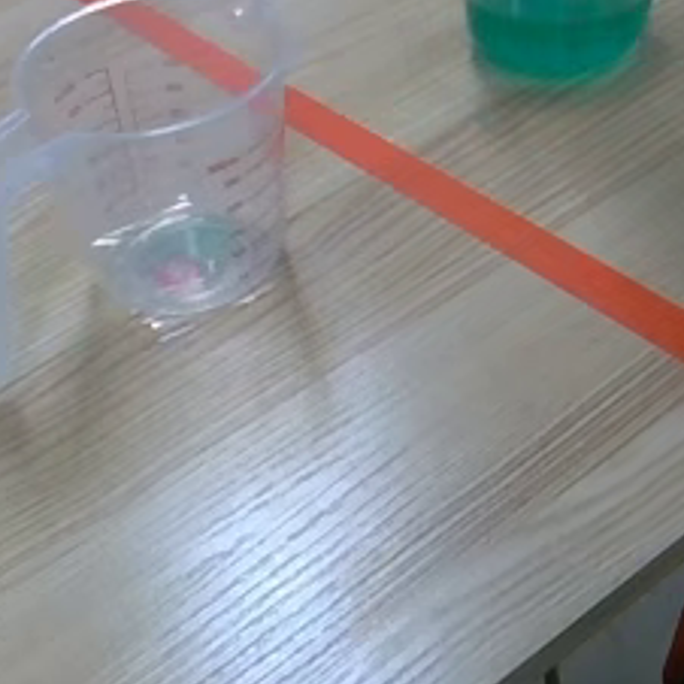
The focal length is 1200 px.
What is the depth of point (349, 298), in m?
0.427
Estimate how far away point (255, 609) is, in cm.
34.7
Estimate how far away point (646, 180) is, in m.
0.445
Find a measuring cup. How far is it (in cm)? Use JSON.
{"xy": [155, 155], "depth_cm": 37.2}
